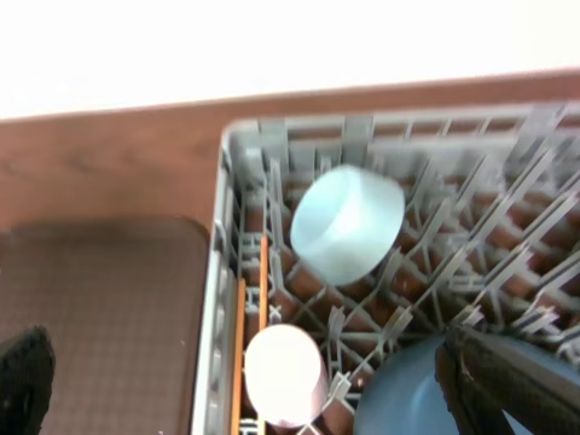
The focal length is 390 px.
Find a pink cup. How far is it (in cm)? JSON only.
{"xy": [286, 386], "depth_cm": 28.2}
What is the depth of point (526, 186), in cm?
42.3
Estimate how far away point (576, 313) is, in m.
0.359
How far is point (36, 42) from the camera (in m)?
0.540
